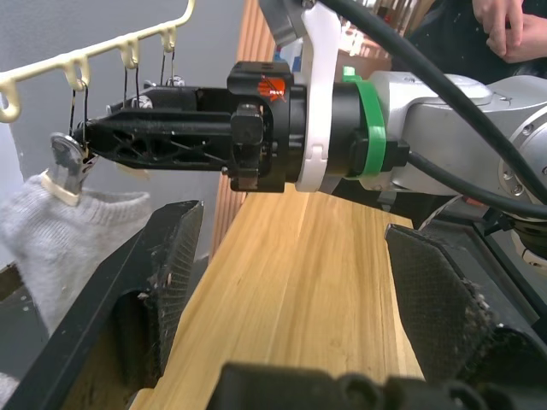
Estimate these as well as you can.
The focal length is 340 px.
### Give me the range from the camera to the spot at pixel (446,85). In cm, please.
roughly 11.2 cm

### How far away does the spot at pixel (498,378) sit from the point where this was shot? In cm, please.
roughly 6.2 cm

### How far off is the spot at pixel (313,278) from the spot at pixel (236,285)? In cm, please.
roughly 8.3 cm

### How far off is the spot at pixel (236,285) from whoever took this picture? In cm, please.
roughly 33.4 cm

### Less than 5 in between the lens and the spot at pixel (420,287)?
yes

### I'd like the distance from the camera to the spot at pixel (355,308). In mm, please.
roughly 330 mm

